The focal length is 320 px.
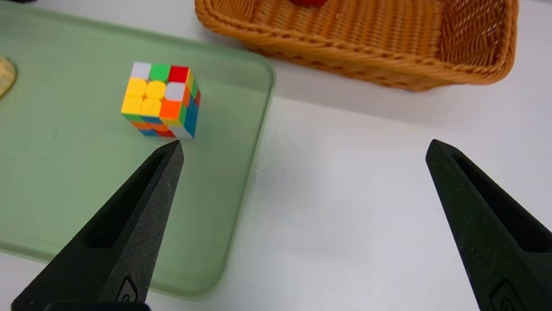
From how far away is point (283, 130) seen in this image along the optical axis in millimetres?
355

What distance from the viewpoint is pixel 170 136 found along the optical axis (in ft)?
1.126

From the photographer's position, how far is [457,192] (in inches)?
3.85

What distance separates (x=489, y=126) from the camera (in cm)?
36.0

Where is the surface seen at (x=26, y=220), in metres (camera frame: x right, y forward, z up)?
(-0.252, 0.320, -0.066)

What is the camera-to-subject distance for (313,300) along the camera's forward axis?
301 millimetres

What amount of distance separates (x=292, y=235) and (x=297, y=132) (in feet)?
0.364

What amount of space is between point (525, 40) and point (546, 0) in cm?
7.2

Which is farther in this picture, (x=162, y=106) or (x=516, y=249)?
(x=162, y=106)

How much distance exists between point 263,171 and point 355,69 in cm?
14.8

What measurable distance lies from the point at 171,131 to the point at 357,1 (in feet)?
0.892

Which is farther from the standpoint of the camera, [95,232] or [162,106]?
[162,106]

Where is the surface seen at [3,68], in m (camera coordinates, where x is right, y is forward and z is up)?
(-0.307, 0.360, 0.097)

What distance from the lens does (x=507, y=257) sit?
0.073 meters

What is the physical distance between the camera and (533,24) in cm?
40.5

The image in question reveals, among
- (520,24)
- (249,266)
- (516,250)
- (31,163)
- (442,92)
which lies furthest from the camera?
(520,24)

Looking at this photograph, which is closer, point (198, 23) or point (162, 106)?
point (162, 106)

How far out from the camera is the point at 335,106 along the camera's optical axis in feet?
1.198

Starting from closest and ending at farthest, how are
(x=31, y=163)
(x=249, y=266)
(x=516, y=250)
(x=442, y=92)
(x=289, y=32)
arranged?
(x=516, y=250) < (x=289, y=32) < (x=249, y=266) < (x=31, y=163) < (x=442, y=92)

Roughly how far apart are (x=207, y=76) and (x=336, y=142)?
0.166 meters

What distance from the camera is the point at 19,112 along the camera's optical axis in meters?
0.355

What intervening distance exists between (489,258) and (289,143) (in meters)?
0.276

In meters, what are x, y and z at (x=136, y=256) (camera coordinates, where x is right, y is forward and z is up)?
(-0.035, 0.078, -0.025)
